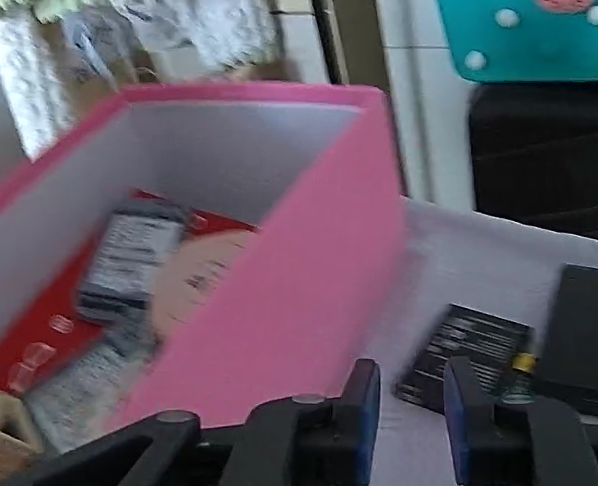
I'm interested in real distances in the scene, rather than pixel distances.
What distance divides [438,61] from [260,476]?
3.441 feet

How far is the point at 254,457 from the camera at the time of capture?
0.260 feet

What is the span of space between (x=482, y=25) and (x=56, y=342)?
2.184 feet

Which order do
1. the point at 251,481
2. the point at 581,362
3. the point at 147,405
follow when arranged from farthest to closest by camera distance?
the point at 581,362, the point at 147,405, the point at 251,481

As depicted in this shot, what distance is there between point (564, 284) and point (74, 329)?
11.24 inches

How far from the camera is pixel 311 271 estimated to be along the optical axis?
0.891 feet

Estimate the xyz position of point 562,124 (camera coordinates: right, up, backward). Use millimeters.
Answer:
(345, 158, -745)

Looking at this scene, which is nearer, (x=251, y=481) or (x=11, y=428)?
(x=251, y=481)

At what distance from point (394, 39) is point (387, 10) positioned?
5.8 cm

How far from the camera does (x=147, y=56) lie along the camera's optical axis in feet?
5.32

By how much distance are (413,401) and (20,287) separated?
0.25 m

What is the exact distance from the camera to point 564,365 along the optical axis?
0.868 ft

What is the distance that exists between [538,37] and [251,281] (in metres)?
0.66

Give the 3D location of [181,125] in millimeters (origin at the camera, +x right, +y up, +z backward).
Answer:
(-81, 78, -405)

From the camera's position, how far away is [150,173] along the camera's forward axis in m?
0.45

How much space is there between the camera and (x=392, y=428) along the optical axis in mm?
283

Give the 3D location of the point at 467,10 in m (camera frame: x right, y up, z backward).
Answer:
(0.217, 0.313, -0.754)

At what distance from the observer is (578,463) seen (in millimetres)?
70

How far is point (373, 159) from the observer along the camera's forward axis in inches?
12.30

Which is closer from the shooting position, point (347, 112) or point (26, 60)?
point (347, 112)

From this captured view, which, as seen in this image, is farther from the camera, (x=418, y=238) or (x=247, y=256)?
(x=418, y=238)

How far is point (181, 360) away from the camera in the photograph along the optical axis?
20.1 centimetres

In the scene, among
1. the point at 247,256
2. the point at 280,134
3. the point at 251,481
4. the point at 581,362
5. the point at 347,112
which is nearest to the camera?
the point at 251,481
